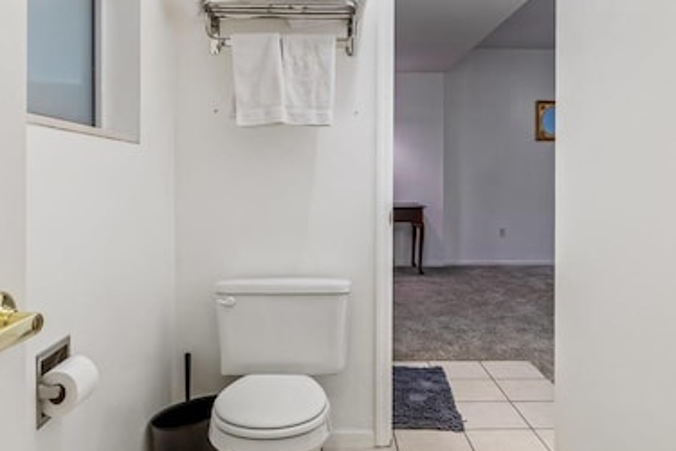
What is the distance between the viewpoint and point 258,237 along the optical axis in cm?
201

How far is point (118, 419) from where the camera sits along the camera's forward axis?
151 centimetres

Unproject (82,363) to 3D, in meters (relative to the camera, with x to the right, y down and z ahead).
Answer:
(-0.59, 0.31, 1.15)

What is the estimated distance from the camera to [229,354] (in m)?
1.89

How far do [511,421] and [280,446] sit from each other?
130cm

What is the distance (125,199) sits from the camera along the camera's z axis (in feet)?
5.00

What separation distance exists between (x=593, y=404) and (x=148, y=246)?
1415 mm

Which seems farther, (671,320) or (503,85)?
(503,85)

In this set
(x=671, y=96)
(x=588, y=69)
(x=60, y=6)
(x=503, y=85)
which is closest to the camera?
(x=671, y=96)

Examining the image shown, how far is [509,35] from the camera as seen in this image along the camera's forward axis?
4878 mm

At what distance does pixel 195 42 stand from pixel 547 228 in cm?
493

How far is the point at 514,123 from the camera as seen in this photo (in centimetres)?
566

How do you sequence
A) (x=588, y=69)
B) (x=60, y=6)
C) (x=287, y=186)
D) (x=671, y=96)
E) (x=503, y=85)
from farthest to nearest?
1. (x=503, y=85)
2. (x=287, y=186)
3. (x=60, y=6)
4. (x=588, y=69)
5. (x=671, y=96)

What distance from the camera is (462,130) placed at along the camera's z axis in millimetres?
5687

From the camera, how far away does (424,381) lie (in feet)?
8.80

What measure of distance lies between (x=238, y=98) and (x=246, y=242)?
0.58 m

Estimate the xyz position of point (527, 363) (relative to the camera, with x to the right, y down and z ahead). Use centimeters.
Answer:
(113, 81, 298)

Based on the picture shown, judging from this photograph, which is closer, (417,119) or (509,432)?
(509,432)

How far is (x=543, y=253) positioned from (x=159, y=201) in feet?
16.6

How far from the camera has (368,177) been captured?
1.98m

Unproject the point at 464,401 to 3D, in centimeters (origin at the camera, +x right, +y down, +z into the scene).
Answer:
(63, 87, 250)

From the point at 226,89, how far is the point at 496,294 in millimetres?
3385

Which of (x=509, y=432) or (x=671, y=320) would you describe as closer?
(x=671, y=320)
